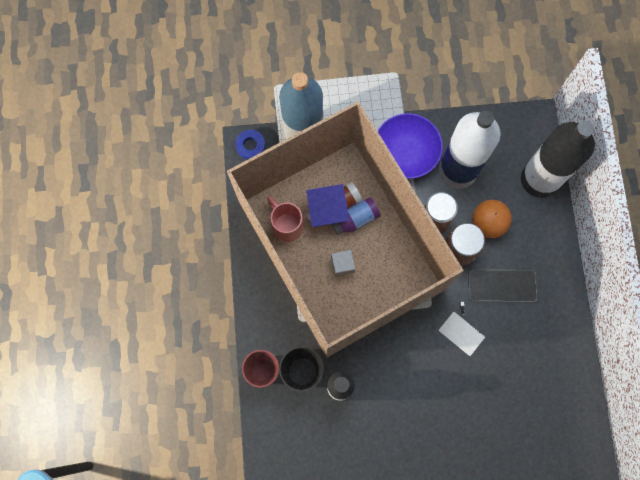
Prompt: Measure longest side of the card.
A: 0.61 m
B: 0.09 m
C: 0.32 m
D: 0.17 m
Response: B

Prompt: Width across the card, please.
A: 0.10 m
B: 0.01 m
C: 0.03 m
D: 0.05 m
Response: D

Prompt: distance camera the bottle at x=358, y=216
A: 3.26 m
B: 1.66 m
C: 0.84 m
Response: B

